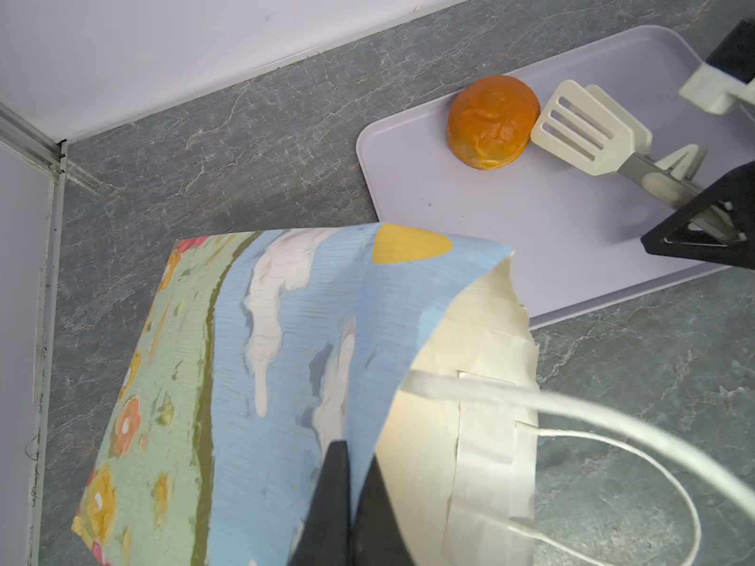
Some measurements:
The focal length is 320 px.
Q1. As the camera sees it, how much left or right, up or down, and forward or back does the round brown bun at pixel 493,114 need to travel to get to the lilac tray at pixel 572,220?
A1. right 8.0 cm, down 10.1 cm, forward 0.0 cm

Q2. In this gripper camera view, is the round brown bun too wide to fit between fingers that open to 20 cm? Return a boolean.
A2. false

